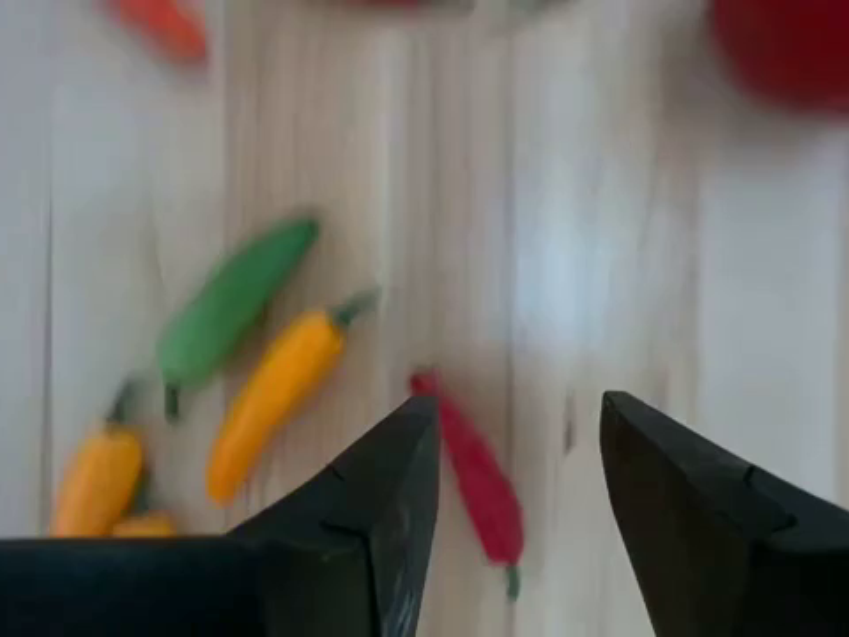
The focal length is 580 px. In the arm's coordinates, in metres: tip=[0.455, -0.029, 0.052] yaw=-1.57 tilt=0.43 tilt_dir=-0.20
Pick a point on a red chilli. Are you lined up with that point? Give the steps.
Red chilli: pixel (492, 506)
Going straight down, the gripper lands at: (488, 399)
Gap right in the image: about 0.001 m
Gap up in the image: about -0.029 m
Image right, in the arm's axes = (cos(yaw), sin(yaw)) = (cos(-1.57), sin(-1.57)) = (0.001, -1.000)
Image up, in the arm's axes = (-sin(yaw), cos(yaw)) = (1.000, 0.001)
Move = gap right * image right + gap up * image up = 0.001 * (0.001, -1.000) + (-0.029) * (1.000, 0.001) = (-0.029, -0.001) m
Goal = tip + move = (0.455, -0.029) + (-0.029, -0.001) = (0.426, -0.030) m
Distance to move = sqrt((-0.029)^2 + (-0.001)^2) = 0.029 m
Lined up (within 0.02 m)? 0.029 >= 0.02, so no
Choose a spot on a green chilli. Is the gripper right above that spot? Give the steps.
Green chilli: pixel (202, 335)
Going straight down, the gripper lands at: (488, 399)
Gap right in the image: about -0.073 m
Gap up in the image: about 0.017 m
Image right, in the arm's axes = (cos(yaw), sin(yaw)) = (cos(-1.57), sin(-1.57)) = (0.001, -1.000)
Image up, in the arm's axes = (-sin(yaw), cos(yaw)) = (1.000, 0.001)
Move = gap right * image right + gap up * image up = -0.073 * (0.001, -1.000) + 0.017 * (1.000, 0.001) = (0.017, 0.073) m
Goal = tip + move = (0.455, -0.029) + (0.017, 0.073) = (0.472, 0.044) m
Distance to move = sqrt(0.017^2 + 0.073^2) = 0.075 m
Lined up (within 0.02 m)? 0.075 >= 0.02, so no
